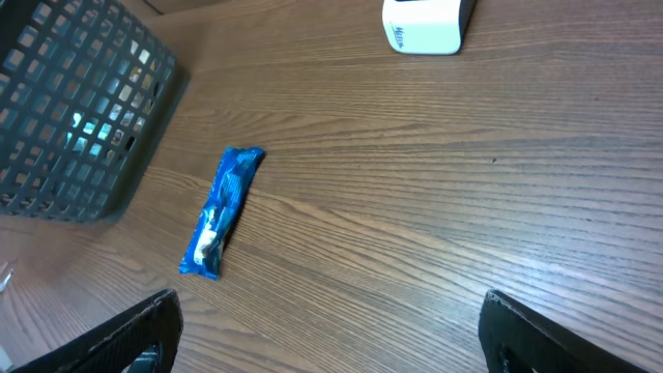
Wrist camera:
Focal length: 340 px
Q: If this picture were rotated 180 degrees, would the white scanner at [425, 22] end up to the left or right of the blue packet at [240, 160]?
A: left
Q: Numbering the items starting from the image's right edge, which gets number 1, the blue packet at [240, 160] or the white scanner at [425, 22]?
A: the white scanner
